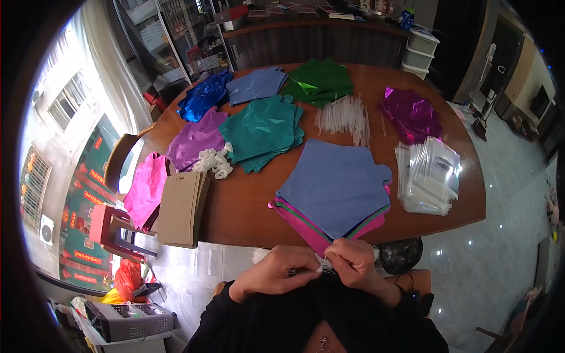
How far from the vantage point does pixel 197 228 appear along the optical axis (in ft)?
1.166

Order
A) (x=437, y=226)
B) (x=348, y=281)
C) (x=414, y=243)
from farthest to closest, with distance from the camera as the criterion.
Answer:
(x=414, y=243), (x=437, y=226), (x=348, y=281)

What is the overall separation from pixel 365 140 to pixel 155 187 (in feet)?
2.071

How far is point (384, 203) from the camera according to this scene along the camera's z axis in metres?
0.369

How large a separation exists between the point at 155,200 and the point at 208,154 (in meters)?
0.226

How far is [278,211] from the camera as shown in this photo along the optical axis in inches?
14.93

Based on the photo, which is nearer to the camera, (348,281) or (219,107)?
(348,281)

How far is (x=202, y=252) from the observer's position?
1.086 metres

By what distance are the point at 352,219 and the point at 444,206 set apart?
0.271 metres

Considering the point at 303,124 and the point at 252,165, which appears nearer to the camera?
the point at 252,165

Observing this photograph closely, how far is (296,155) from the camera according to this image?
0.456 metres

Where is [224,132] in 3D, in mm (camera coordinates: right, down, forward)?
(-214, -140, 496)

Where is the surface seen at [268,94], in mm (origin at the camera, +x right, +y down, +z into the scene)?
(-93, -288, 561)

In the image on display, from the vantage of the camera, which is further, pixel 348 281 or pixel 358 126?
pixel 358 126

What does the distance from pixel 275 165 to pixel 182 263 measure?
1224 millimetres

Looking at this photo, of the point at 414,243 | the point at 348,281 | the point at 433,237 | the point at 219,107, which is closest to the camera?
the point at 348,281

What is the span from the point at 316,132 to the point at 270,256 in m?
0.347

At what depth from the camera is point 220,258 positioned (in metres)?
1.079

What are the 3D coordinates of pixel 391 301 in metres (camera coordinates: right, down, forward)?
(0.192, 0.247, 0.264)

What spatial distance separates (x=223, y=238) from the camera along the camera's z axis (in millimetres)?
361

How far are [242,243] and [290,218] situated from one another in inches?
4.57

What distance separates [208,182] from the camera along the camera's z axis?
427 millimetres

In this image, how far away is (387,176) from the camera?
40.0cm
